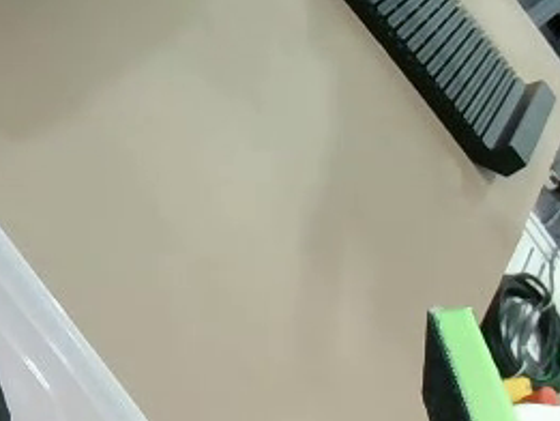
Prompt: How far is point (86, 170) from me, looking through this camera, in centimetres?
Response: 49.5 centimetres

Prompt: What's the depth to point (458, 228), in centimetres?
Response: 74.2 centimetres

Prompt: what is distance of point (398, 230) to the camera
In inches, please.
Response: 26.8 inches

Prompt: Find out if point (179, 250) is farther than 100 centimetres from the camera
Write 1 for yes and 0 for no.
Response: 0

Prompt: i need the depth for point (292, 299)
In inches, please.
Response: 22.3 inches

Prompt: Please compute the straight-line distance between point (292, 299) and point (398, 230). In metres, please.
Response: 0.154 metres

